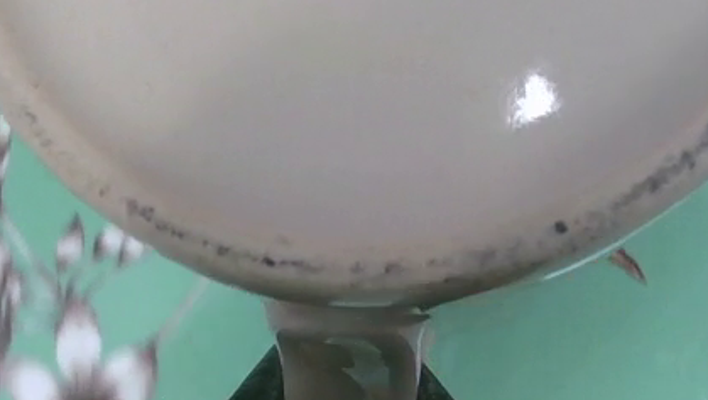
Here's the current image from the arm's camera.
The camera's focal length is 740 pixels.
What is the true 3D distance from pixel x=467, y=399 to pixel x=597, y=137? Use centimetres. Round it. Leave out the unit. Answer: 13
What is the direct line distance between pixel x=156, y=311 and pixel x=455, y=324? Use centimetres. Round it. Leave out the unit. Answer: 8
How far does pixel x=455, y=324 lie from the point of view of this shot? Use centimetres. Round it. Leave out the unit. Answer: 19
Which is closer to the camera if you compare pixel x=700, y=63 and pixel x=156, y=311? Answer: pixel x=700, y=63
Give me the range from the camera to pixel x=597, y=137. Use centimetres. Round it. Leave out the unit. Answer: 7
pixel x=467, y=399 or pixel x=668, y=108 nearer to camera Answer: pixel x=668, y=108
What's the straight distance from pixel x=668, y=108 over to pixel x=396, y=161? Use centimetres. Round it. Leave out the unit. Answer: 3
